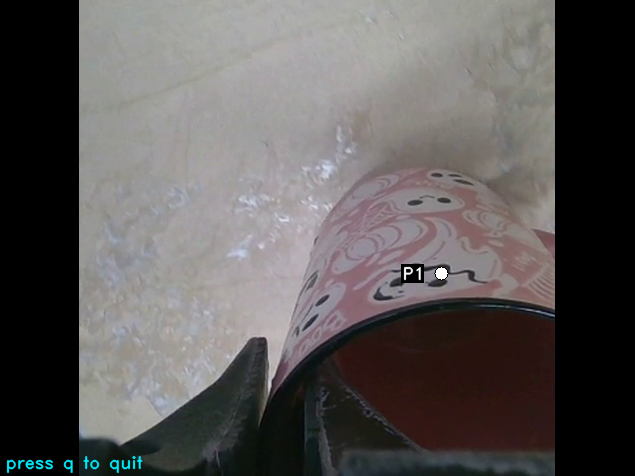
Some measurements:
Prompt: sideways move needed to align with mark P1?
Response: Right 3.1 cm

